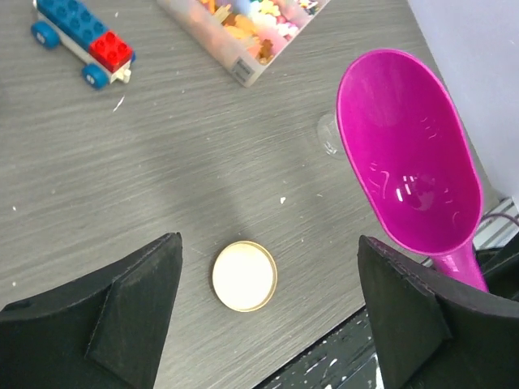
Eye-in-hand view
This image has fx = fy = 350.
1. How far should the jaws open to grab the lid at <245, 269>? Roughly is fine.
9 centimetres
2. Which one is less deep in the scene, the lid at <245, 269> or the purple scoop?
The purple scoop
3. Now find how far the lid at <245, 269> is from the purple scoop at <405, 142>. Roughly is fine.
30 centimetres
